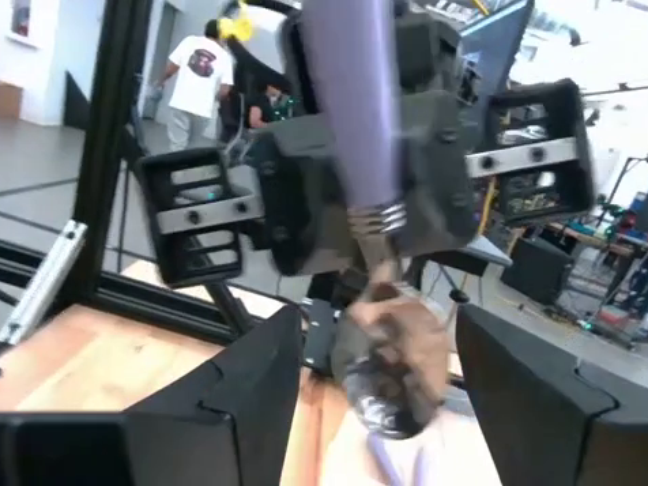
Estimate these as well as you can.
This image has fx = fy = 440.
- lens-to-pixel <229, 316> distance (m): 0.58
- estimated 3D distance, pixel <474, 130> to pixel <14, 136> (m): 5.17
- farthest of pixel <110, 286> and pixel <620, 108>: pixel <620, 108>
- pixel <538, 323>–pixel <620, 108> distance (m): 2.58
- farther from viewpoint pixel <474, 130> vs pixel <14, 136>: pixel <14, 136>
- pixel <538, 323> z distance from camera (m): 3.86
- pixel <628, 200> camera range (m): 4.60
